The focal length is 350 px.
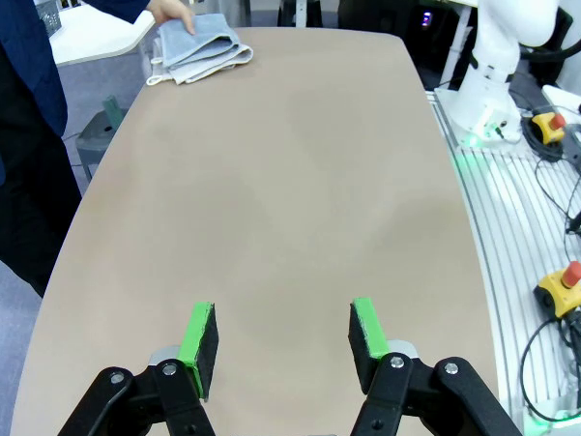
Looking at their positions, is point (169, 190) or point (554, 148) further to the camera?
point (554, 148)

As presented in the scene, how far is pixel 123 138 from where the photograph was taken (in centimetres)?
58.2

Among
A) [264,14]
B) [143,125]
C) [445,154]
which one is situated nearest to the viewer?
[445,154]

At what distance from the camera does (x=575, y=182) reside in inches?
28.62

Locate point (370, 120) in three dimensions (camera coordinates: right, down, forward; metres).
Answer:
(0.143, -0.174, 0.601)

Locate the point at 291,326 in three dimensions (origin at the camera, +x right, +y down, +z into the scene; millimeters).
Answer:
(1, 123, 388)

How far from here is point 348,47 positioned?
0.769m

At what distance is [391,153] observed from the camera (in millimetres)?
552

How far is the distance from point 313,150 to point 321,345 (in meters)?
0.308

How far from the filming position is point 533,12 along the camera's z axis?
0.480 m

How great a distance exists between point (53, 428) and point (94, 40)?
1.076 meters

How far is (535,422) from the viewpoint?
402 mm

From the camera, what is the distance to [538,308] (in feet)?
1.747

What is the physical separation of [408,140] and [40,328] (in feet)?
2.101

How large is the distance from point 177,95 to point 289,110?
23.6cm

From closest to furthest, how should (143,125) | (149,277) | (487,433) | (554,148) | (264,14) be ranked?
1. (487,433)
2. (149,277)
3. (143,125)
4. (554,148)
5. (264,14)

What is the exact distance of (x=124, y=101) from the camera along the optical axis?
6.947 ft

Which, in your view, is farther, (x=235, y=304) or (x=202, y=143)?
(x=202, y=143)

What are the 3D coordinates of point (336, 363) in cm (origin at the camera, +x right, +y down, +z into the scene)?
(5.2, 16.0, 36.2)

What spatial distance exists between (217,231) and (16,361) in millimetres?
1426

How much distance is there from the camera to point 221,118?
60.4 centimetres

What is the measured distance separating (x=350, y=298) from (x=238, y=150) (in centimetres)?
29.5

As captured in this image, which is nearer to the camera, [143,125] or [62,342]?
[62,342]
